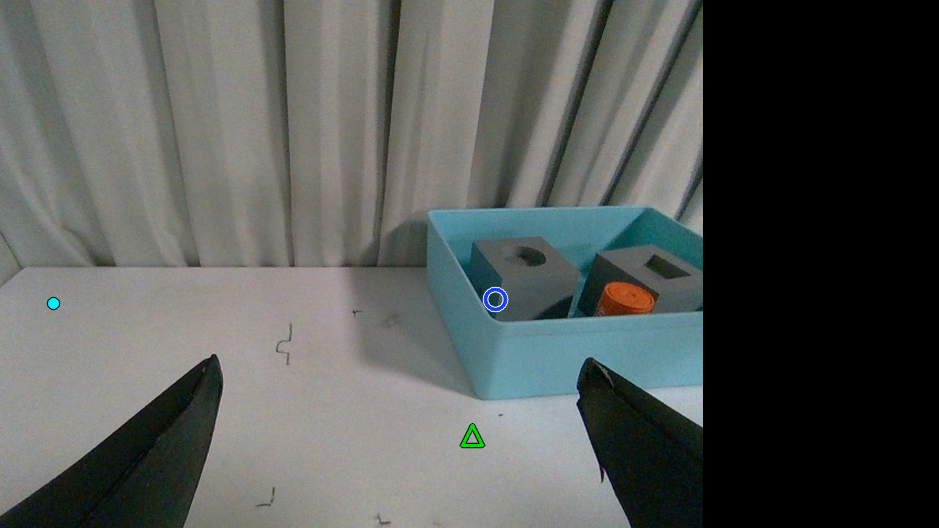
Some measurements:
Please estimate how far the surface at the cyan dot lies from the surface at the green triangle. 528mm
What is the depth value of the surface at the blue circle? 482mm
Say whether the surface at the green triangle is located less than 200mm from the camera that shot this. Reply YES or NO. NO
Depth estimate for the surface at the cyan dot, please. 556mm
